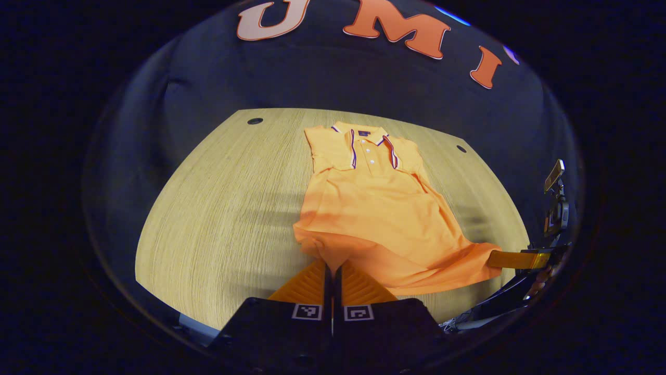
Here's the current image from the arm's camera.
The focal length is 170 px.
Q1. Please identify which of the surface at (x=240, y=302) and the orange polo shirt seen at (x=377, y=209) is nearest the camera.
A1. The surface at (x=240, y=302) is closer.

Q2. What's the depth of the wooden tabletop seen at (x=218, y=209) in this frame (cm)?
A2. Close to 24.6 cm.

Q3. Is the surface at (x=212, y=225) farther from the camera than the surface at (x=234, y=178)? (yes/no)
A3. No

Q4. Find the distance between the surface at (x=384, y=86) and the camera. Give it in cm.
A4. It's about 49.7 cm away.

